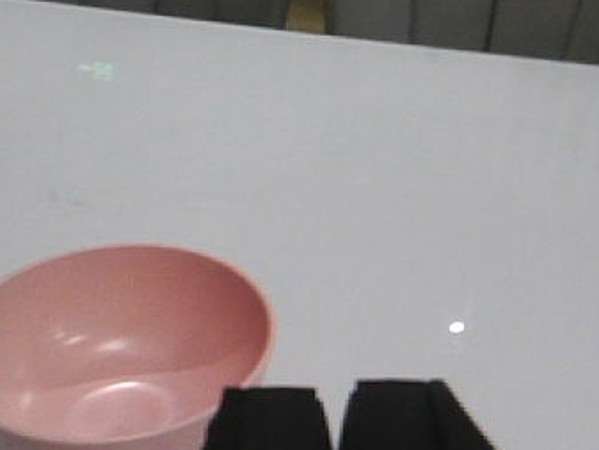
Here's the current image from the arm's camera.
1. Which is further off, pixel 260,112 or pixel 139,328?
pixel 260,112
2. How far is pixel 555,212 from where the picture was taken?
60.1 centimetres
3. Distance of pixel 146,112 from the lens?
71.2 centimetres
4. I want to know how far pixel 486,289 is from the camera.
51.7 centimetres
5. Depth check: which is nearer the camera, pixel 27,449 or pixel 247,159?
pixel 27,449
